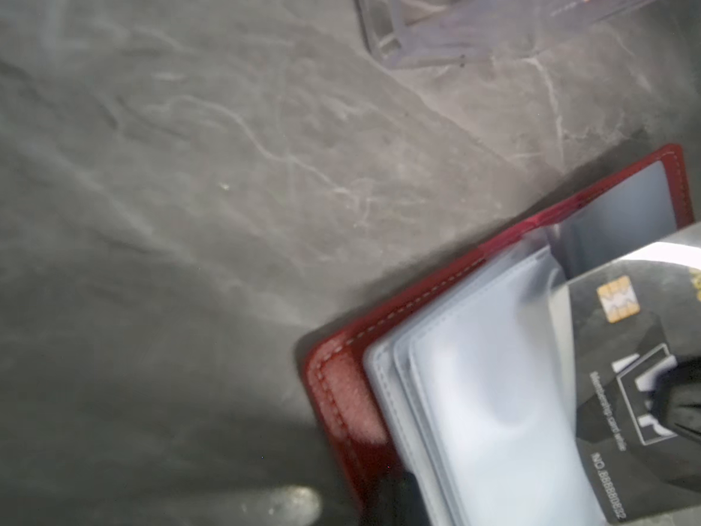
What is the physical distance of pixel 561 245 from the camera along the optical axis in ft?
0.40

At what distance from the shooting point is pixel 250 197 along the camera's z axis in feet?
0.28

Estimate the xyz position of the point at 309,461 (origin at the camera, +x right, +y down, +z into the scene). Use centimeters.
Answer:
(-0.9, 4.2, 9.2)

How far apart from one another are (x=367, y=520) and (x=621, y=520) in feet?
0.36

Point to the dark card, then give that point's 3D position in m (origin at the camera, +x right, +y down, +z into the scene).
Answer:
[637,339], at (0.085, 0.021, 0.109)

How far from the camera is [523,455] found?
0.355 ft

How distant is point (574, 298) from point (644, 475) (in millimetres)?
61

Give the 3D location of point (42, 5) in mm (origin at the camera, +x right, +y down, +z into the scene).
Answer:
(-50, -40, 73)

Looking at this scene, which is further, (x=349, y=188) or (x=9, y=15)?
(x=349, y=188)

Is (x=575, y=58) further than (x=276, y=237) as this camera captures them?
Yes

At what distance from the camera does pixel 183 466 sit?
81 mm

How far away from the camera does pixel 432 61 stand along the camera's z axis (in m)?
0.10

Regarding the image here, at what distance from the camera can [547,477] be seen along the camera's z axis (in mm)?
113

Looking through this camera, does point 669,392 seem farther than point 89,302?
Yes

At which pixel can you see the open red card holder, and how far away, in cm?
(343, 395), 9.2 cm

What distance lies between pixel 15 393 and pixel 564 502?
13.7cm

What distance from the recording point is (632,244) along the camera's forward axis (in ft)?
0.44

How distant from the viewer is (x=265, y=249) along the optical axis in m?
0.09

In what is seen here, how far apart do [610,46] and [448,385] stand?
0.14m
